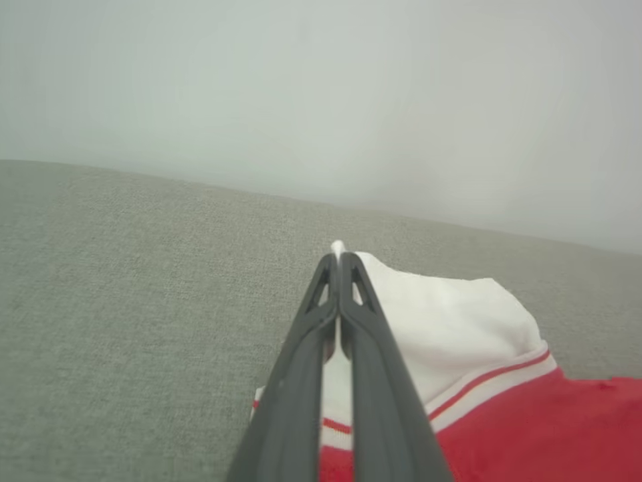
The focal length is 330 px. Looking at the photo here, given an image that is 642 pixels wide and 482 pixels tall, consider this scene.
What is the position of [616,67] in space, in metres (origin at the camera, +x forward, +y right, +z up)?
(0.389, 0.378, 0.223)

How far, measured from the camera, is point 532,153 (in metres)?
0.462

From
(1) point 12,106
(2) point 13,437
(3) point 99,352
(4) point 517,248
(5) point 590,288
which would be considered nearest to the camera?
(2) point 13,437

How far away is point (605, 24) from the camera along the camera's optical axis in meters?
0.361

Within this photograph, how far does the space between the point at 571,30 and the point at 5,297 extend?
58.8 centimetres

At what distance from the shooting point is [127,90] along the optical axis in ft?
1.327

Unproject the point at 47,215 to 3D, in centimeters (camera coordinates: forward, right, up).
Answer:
(25.0, -21.0, 1.9)

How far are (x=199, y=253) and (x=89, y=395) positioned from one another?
11.2 centimetres

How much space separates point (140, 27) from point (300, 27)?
17.8 cm

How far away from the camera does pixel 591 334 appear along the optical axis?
250mm

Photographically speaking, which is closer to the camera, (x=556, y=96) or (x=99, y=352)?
(x=99, y=352)

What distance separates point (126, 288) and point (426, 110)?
0.397 metres

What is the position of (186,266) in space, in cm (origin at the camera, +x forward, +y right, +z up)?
(22.7, -9.3, -1.8)

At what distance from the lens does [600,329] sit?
0.258 m

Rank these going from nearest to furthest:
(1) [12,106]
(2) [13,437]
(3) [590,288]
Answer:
(2) [13,437], (3) [590,288], (1) [12,106]

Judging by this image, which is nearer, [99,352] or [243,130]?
[99,352]

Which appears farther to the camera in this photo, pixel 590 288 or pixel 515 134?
pixel 515 134

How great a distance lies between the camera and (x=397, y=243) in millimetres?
307

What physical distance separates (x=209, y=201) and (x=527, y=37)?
41.1 centimetres

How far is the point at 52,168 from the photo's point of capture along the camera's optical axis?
314 millimetres

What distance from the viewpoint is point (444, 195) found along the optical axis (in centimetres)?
50.1

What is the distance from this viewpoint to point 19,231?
0.233 m

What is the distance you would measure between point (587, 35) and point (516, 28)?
0.303 feet
